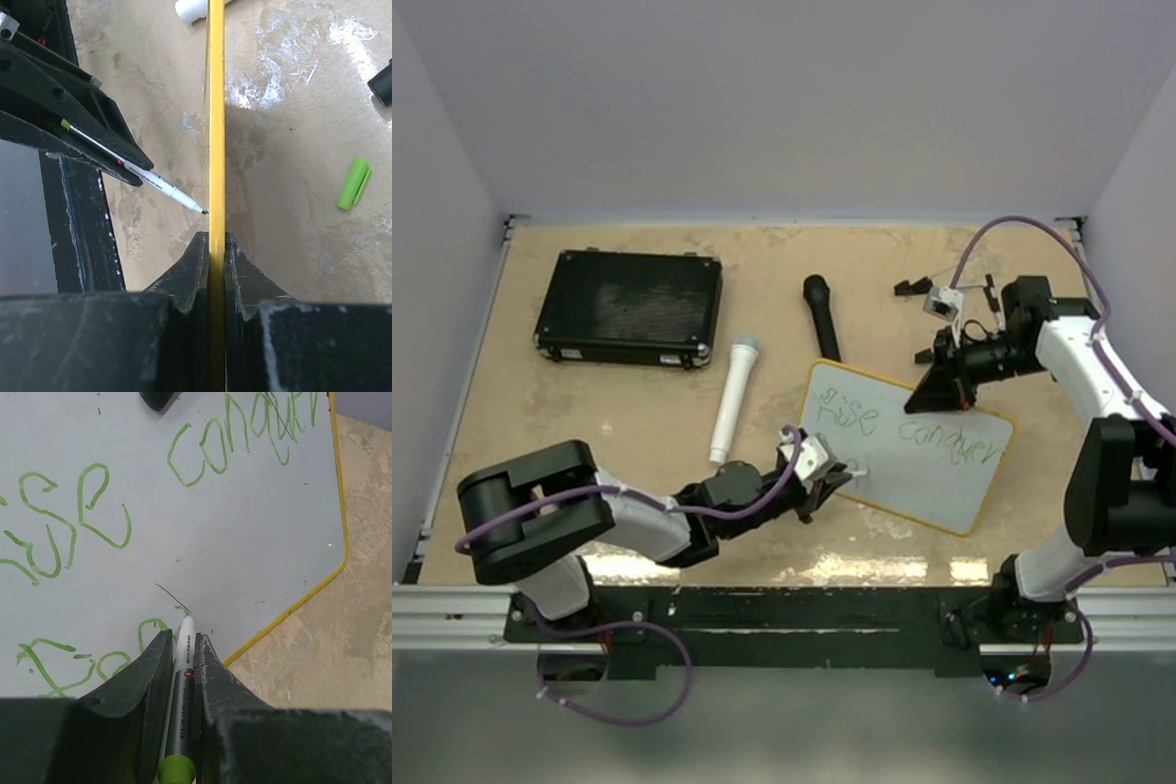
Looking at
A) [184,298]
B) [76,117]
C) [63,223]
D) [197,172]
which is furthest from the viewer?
[63,223]

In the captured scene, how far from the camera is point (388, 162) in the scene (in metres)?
0.236

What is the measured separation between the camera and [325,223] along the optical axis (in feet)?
0.848

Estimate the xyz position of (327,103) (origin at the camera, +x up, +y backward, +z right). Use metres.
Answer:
(0.080, -0.269, 0.114)

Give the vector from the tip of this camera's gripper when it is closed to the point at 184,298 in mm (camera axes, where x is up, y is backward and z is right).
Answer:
(-3, 75, -13)

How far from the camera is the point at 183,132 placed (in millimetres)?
357

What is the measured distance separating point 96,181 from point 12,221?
19.1 cm

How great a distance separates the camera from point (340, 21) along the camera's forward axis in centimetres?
27.2

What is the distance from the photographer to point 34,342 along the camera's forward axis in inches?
1.22

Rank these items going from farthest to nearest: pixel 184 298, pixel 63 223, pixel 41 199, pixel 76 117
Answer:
pixel 41 199, pixel 63 223, pixel 76 117, pixel 184 298

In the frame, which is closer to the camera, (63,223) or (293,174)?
(293,174)

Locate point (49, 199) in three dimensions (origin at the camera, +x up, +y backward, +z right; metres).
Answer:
(-0.005, -0.473, -0.208)

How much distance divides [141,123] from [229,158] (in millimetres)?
134

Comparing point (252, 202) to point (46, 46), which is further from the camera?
point (46, 46)

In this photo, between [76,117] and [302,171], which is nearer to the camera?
[76,117]

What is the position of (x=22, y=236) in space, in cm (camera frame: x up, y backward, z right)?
(-6.1, -49.8, -25.9)

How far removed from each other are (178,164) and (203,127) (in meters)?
0.048

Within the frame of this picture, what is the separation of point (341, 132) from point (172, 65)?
214 millimetres

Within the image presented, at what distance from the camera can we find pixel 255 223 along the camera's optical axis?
0.967 feet

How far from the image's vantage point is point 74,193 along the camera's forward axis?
445 millimetres

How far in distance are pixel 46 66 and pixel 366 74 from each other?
243mm

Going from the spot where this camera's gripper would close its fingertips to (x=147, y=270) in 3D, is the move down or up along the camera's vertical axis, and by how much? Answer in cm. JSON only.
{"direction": "down", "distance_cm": 6.3}

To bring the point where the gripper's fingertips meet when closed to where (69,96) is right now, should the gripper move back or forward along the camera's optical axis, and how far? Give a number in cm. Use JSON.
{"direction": "forward", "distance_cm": 7.4}

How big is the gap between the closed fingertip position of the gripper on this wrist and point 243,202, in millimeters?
160

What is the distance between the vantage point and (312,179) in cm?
26.9

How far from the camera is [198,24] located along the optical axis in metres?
0.364

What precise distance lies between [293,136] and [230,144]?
0.211ft
